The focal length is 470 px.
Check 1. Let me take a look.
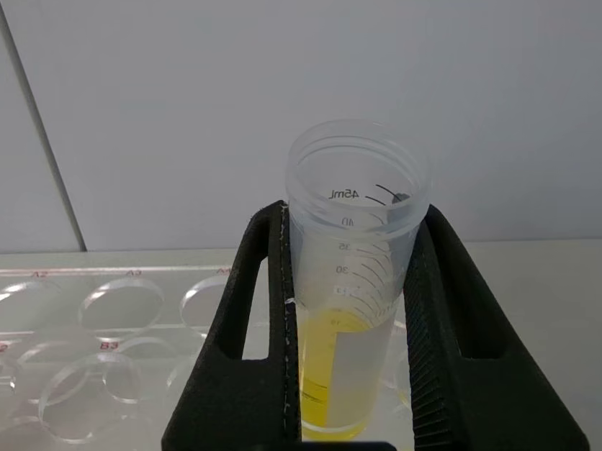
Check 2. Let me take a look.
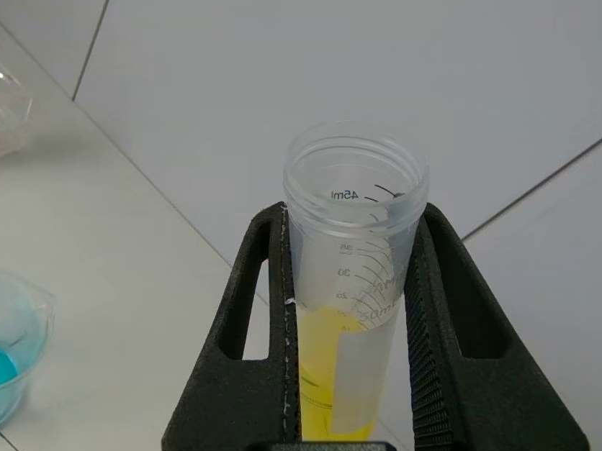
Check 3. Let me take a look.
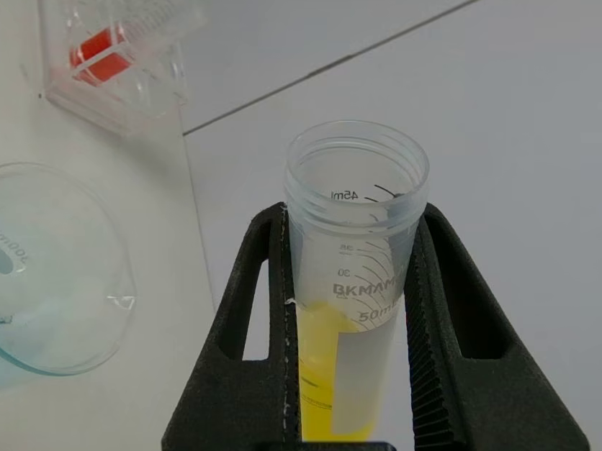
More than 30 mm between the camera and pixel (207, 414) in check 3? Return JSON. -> {"estimate": true}
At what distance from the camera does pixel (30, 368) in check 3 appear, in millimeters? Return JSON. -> {"estimate_mm": 145}
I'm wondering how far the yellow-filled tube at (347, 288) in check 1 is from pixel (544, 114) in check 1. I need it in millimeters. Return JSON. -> {"estimate_mm": 219}
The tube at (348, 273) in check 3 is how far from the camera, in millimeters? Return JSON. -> {"estimate_mm": 112}
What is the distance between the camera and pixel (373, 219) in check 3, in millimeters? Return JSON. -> {"estimate_mm": 104}
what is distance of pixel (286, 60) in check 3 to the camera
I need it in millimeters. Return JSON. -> {"estimate_mm": 474}
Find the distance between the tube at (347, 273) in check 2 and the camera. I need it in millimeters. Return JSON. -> {"estimate_mm": 112}
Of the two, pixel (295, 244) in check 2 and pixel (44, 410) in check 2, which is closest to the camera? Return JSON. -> {"estimate": "pixel (295, 244) in check 2"}
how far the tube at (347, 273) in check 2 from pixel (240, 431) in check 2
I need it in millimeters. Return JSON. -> {"estimate_mm": 50}
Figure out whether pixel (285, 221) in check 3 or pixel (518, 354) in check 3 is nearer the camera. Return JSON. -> {"estimate": "pixel (518, 354) in check 3"}
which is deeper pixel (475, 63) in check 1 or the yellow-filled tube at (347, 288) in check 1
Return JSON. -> {"estimate": "pixel (475, 63) in check 1"}
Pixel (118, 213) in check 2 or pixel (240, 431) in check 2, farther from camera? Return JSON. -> {"estimate": "pixel (118, 213) in check 2"}
